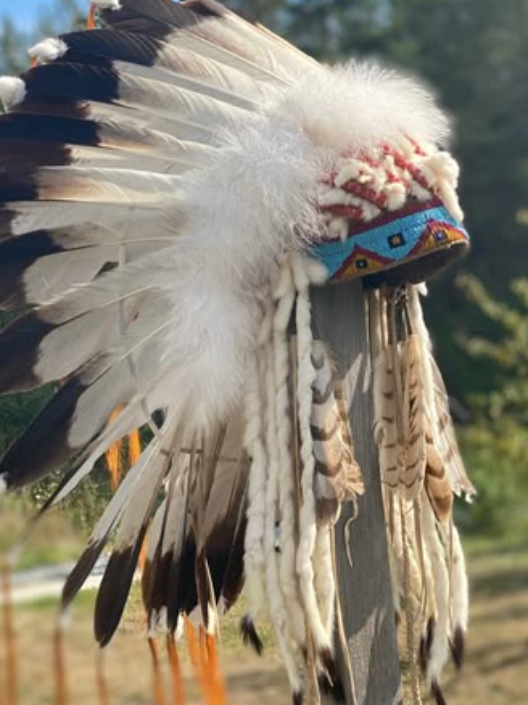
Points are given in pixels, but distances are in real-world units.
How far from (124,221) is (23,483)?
1.16ft

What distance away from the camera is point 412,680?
1.50 meters

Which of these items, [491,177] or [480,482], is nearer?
[480,482]

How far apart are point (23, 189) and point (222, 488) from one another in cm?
46

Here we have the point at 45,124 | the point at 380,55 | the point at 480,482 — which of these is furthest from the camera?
the point at 380,55

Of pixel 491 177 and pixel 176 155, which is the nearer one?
pixel 176 155

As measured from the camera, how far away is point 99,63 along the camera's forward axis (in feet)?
4.57

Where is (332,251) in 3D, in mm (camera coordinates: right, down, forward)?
(88, -129, 1411)

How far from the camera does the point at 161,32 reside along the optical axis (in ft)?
4.69

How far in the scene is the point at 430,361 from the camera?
59.9 inches

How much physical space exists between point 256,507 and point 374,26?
15.8 m

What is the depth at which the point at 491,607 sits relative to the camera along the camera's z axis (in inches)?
304

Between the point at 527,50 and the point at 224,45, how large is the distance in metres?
16.3

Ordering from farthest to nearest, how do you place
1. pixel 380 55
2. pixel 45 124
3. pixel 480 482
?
1. pixel 380 55
2. pixel 480 482
3. pixel 45 124

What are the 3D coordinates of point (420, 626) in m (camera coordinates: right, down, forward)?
(0.22, 0.38, 1.49)

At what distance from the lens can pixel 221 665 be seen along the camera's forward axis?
6.48 meters

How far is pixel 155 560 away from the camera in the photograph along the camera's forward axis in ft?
4.78

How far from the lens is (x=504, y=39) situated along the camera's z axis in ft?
53.3

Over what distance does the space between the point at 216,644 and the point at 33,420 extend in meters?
0.42

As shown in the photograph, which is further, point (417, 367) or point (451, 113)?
point (451, 113)

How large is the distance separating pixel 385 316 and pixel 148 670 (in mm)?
5475

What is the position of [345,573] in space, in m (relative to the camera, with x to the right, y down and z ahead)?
(0.11, 0.29, 1.45)

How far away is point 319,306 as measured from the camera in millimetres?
1438
